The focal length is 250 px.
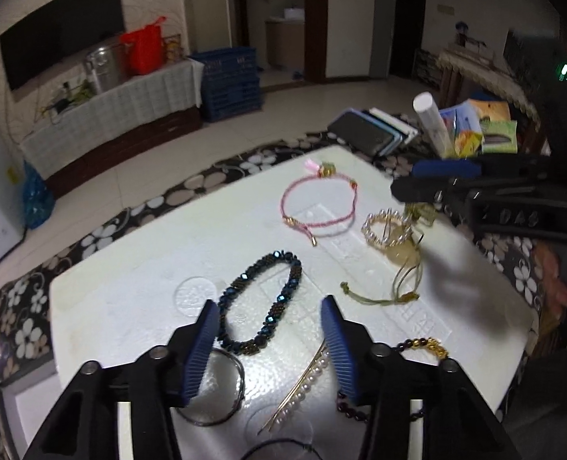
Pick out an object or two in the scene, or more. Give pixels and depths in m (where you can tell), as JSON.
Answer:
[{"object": "dark blue beaded bracelet", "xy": [261, 303]}, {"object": "pearl hairpin", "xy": [303, 383], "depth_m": 0.111}, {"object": "white foam board", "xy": [143, 299], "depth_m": 0.141}]

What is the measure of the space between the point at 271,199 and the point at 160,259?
102mm

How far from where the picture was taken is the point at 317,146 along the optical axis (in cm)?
45.5

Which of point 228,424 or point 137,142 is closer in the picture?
point 228,424

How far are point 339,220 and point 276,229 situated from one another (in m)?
0.049

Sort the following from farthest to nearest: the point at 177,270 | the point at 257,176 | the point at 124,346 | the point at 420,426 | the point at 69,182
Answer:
1. the point at 69,182
2. the point at 257,176
3. the point at 177,270
4. the point at 124,346
5. the point at 420,426

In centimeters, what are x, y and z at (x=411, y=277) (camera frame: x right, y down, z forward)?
(8.9, 3.2, 15.4)

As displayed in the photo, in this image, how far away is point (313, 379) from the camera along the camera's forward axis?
0.368ft

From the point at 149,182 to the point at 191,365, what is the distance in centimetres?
126.6

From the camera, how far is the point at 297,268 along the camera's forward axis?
0.156 m

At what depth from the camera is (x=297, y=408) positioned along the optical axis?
10.1cm

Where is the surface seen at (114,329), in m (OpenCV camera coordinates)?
(-0.111, 0.064, 0.124)

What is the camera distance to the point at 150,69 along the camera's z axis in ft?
3.447

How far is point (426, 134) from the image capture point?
0.415 metres

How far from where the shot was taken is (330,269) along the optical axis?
0.523 ft

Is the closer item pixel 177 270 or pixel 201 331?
pixel 201 331

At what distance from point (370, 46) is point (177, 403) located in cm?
332.0

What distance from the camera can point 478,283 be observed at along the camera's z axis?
14.9cm
